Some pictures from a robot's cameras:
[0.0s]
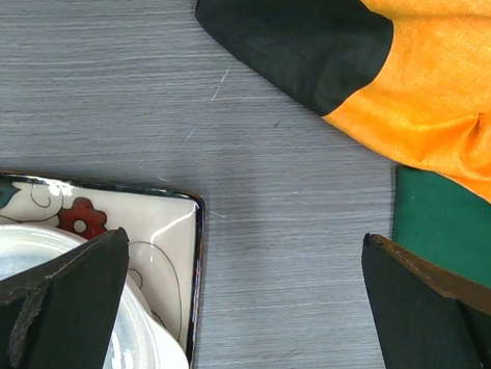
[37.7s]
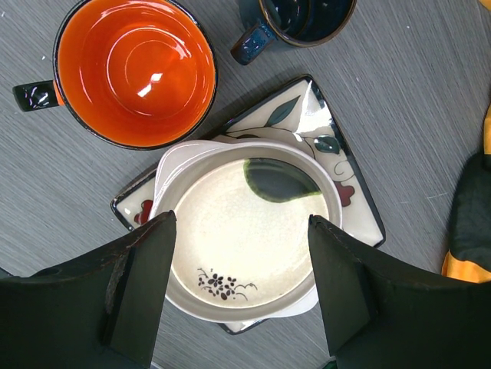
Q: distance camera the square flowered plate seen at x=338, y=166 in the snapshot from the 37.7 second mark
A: 0.292 metres
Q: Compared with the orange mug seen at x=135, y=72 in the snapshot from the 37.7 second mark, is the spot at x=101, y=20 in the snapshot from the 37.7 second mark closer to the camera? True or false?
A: True
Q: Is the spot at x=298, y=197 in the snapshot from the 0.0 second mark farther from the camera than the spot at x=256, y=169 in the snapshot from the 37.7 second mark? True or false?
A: True
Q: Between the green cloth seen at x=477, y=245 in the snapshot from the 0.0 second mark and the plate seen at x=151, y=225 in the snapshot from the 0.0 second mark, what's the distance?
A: 0.233 metres
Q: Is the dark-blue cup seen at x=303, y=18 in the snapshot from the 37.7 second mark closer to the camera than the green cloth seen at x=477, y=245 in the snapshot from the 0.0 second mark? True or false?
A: True
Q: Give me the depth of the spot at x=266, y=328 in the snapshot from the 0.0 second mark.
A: 0.300 metres
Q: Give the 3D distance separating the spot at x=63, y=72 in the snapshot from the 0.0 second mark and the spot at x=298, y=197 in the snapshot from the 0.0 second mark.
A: 0.193 metres
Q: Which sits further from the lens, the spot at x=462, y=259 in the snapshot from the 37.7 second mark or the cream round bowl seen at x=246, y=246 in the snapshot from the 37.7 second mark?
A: The spot at x=462, y=259 in the snapshot from the 37.7 second mark
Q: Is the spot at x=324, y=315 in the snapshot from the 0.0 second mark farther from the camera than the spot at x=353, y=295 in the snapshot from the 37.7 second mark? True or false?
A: True
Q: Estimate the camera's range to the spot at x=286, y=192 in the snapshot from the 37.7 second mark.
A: 0.272 metres
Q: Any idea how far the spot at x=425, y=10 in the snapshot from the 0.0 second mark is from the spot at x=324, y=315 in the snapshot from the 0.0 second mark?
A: 0.212 metres
